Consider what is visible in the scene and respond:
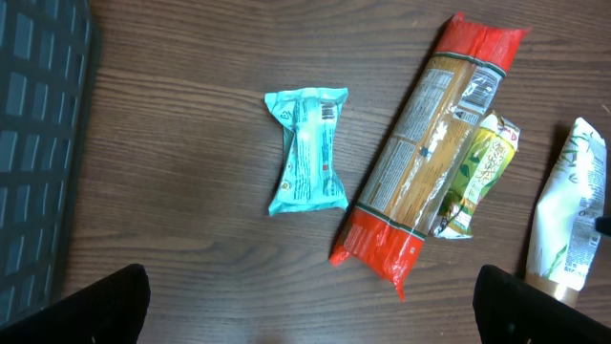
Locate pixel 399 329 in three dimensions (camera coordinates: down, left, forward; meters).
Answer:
(0.178, -0.106, 0.352)

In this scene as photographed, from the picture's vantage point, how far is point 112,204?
314 millimetres

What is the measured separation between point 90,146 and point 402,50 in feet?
1.136

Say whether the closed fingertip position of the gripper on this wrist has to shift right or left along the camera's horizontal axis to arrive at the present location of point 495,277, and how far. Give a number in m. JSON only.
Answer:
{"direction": "right", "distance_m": 0.053}

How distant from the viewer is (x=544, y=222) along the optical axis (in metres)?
0.336

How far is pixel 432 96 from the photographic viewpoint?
0.312m

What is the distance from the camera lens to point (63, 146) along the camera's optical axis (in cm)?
27.3

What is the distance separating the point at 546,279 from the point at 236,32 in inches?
16.89

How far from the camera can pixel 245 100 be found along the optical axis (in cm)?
32.7

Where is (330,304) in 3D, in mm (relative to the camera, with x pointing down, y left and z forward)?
(145, -27, 341)

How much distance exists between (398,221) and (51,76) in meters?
0.314

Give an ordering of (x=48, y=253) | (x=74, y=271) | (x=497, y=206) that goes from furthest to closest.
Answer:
(x=497, y=206) → (x=74, y=271) → (x=48, y=253)

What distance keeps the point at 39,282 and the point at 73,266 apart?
0.042 meters

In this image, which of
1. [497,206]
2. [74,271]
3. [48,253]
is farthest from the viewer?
[497,206]

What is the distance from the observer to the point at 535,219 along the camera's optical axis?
35.0 centimetres

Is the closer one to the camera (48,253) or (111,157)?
(48,253)

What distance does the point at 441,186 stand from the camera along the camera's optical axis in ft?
0.991

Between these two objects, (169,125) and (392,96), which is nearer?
(169,125)

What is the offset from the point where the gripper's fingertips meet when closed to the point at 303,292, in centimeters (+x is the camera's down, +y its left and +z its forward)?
(9.7, 0.3, 24.2)

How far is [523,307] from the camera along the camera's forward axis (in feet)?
0.236

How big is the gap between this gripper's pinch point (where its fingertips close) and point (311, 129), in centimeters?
22.0

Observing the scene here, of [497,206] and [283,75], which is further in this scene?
[497,206]

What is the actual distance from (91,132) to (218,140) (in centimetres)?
12.6

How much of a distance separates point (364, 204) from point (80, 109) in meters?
0.291

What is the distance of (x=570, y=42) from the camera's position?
0.372m

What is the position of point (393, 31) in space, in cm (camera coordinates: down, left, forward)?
(-15.9, -9.8, 34.6)

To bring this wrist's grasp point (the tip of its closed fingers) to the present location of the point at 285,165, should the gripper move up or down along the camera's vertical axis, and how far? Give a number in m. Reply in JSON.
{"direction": "up", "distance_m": 0.041}
